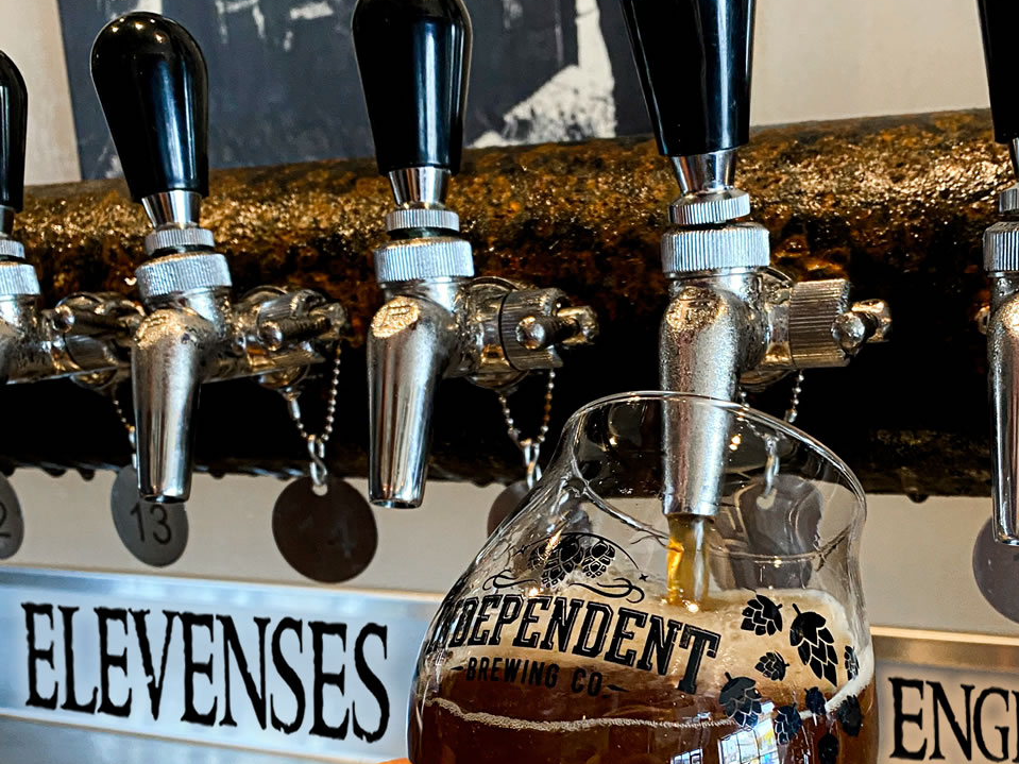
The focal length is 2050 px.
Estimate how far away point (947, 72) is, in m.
0.69
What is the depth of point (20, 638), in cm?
81.3
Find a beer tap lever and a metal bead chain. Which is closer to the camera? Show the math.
Beer tap lever: at (714, 213), depth ≈ 47.4 cm
Metal bead chain: at (327, 424), depth ≈ 62.3 cm
Compare the depths: 47.4 < 62.3
Closer to the camera: beer tap lever
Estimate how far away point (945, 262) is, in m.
0.53
